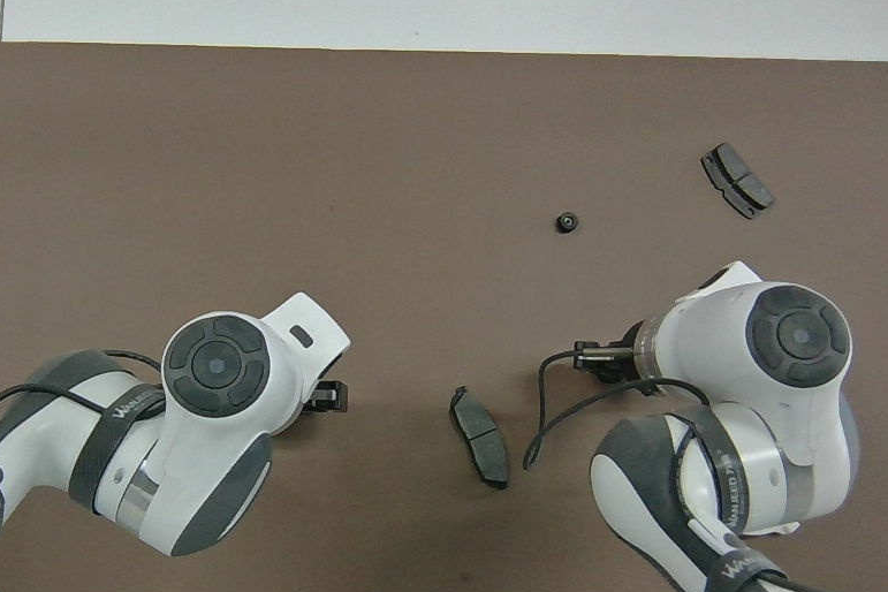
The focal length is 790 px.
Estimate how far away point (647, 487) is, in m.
0.55
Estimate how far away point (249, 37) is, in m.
0.93
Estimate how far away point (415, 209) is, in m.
0.90
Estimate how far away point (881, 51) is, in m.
0.94
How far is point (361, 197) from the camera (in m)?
0.90
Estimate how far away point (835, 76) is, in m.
0.93
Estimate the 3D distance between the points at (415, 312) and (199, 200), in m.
0.28
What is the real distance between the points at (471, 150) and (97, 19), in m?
0.47
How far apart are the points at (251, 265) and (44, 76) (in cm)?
33.4
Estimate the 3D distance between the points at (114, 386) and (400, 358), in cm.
38.8
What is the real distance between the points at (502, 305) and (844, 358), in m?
0.40
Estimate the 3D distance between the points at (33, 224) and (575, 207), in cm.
61.6
